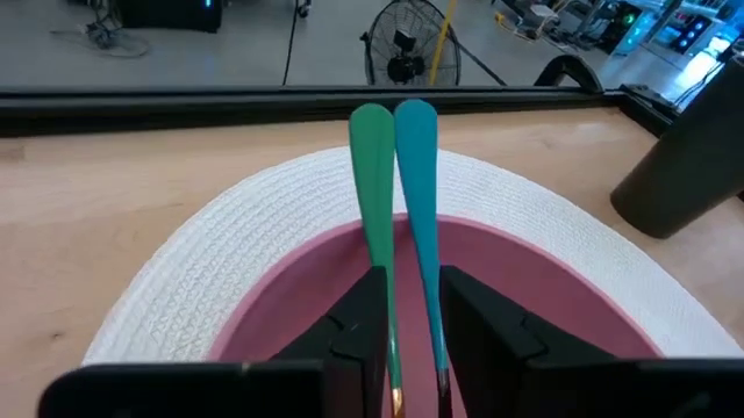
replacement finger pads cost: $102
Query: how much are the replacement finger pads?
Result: $102
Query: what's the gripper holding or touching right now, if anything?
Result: It looks to be holding two utensils, one with a green handle and one with a blue handle.
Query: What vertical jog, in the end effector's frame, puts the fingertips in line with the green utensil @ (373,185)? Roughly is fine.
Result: 2 centimetres up
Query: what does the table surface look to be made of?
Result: Light wood
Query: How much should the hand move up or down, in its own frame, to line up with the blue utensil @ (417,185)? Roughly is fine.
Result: 2 centimetres up
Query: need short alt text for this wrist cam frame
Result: Robot gripper with two colorful utensils above a pink dish
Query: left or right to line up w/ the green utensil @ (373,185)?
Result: Left
